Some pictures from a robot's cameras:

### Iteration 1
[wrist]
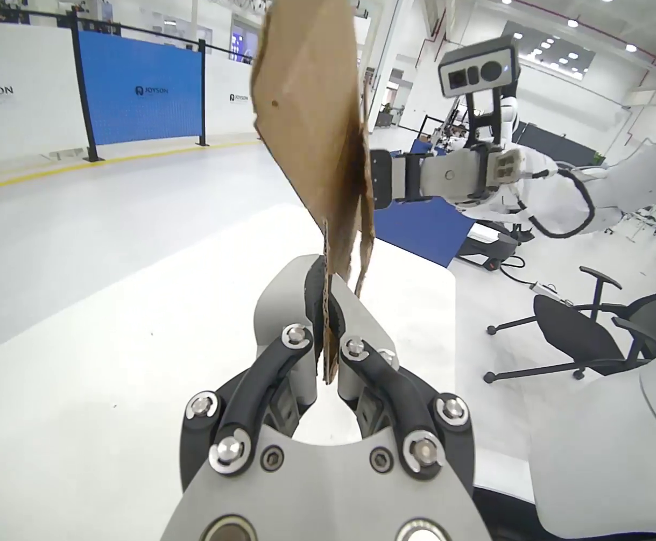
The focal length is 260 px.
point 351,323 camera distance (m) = 0.101
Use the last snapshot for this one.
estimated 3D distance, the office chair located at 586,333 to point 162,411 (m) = 1.699
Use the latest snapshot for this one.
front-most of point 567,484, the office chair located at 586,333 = point 567,484

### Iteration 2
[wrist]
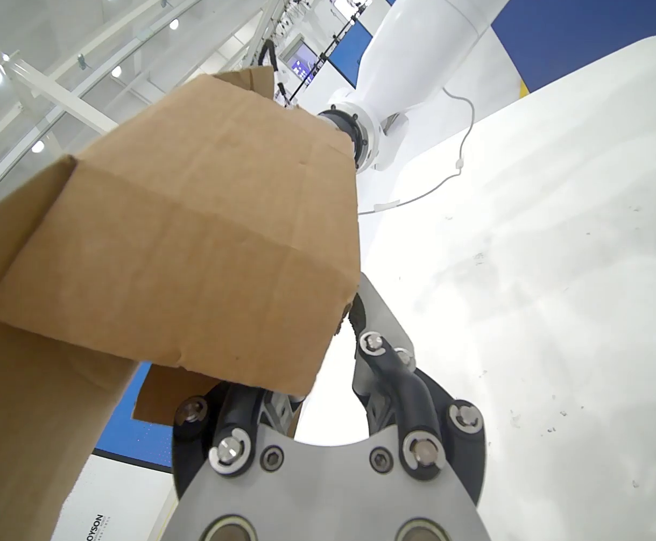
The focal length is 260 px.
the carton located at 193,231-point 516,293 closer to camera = carton located at 193,231
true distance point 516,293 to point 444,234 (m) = 0.203
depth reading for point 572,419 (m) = 0.234
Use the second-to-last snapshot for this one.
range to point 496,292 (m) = 2.172

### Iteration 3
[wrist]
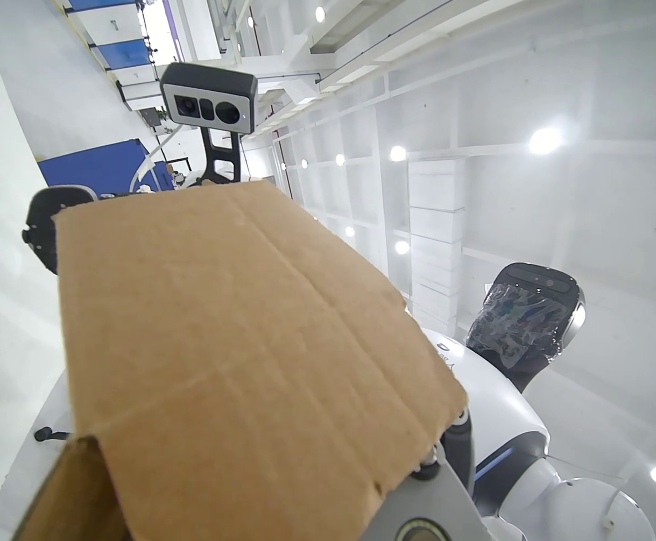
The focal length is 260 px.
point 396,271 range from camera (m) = 7.222

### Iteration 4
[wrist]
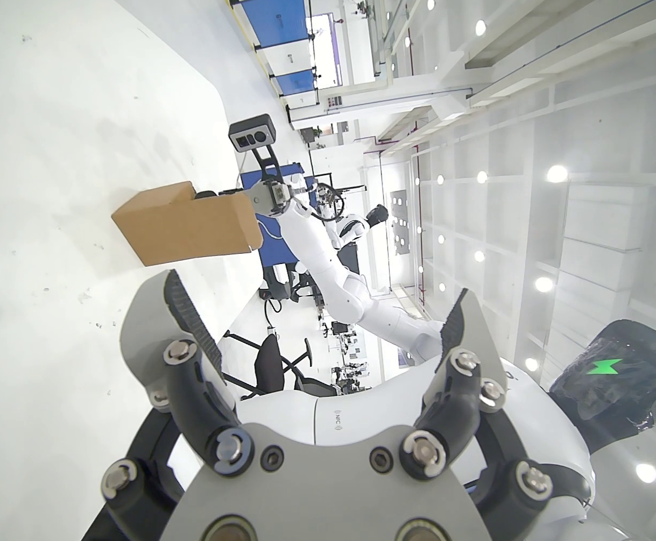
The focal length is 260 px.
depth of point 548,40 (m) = 3.172
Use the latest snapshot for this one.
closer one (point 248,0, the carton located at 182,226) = carton located at 182,226
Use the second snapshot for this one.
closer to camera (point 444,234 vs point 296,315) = point 296,315
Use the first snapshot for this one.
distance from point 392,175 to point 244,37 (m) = 6.542
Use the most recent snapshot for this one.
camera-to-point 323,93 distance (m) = 5.631
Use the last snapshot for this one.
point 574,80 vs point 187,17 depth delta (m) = 0.955
